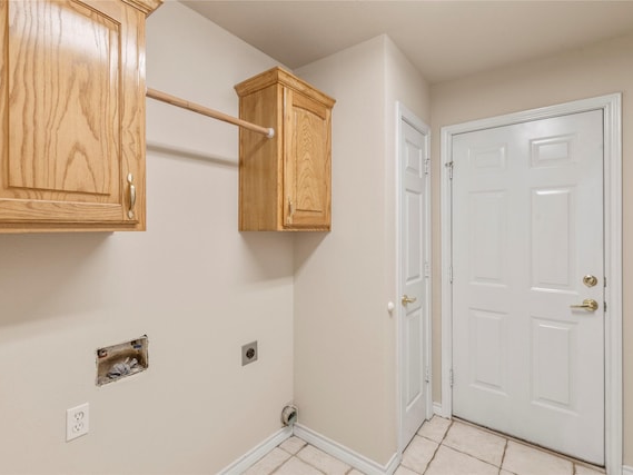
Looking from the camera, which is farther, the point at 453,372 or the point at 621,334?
the point at 453,372

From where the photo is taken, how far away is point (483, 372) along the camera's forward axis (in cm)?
230

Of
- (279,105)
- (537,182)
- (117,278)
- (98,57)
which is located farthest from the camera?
(537,182)

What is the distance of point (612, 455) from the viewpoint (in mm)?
1846

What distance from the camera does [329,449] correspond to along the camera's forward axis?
204 centimetres

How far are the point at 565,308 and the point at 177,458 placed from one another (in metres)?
2.29

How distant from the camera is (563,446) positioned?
203 cm

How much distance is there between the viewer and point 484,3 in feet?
5.26

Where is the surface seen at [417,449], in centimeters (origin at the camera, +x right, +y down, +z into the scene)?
(63, 132, 208)

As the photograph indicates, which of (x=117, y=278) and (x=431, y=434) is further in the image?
(x=431, y=434)

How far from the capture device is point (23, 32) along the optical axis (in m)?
0.89

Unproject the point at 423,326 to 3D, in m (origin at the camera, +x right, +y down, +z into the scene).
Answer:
(0.75, 0.63, 2.36)

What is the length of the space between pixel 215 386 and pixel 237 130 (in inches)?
54.5

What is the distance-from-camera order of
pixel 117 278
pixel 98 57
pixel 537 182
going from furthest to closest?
pixel 537 182 > pixel 117 278 > pixel 98 57

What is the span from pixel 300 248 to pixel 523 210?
4.73 ft

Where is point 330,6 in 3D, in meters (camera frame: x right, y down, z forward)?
(0.07, -1.12, 1.62)

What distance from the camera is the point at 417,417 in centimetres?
226

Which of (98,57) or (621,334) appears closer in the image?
(98,57)

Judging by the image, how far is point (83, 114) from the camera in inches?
39.4

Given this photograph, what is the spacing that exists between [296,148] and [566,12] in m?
1.50

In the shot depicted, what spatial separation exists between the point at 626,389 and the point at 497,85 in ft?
6.39

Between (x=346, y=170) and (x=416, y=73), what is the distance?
89 cm

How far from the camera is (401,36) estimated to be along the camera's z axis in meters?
1.86
